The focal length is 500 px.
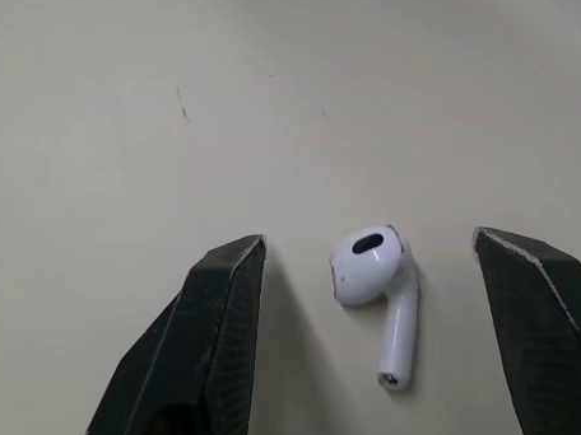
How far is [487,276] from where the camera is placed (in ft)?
0.310

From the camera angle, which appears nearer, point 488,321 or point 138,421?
point 138,421

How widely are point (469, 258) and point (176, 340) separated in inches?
2.51

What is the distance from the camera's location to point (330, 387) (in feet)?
0.315

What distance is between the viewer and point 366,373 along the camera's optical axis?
9.7 centimetres

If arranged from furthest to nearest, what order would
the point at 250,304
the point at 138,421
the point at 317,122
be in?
the point at 317,122 → the point at 250,304 → the point at 138,421

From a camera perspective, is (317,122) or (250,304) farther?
(317,122)

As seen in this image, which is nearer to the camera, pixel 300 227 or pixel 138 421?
pixel 138 421

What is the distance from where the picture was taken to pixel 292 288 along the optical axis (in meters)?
0.104

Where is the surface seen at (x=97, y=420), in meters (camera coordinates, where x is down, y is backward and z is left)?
(0.025, -0.063, 0.023)

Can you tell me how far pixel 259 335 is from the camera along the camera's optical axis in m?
0.101

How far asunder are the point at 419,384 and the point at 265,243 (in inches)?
1.62

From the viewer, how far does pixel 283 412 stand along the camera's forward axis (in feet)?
0.312

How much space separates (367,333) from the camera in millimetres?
99

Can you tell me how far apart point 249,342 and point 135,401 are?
2.8cm

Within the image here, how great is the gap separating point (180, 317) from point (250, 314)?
0.070ft

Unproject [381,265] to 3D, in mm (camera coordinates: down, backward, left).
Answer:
(9, -96, -18)

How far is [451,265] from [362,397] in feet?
0.107

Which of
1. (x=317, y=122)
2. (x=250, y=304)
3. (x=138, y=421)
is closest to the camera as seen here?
(x=138, y=421)

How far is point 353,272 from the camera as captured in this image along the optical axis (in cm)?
9.7

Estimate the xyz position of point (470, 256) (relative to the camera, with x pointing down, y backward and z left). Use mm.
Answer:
(8, -104, -38)

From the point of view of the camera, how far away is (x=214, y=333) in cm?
6.8
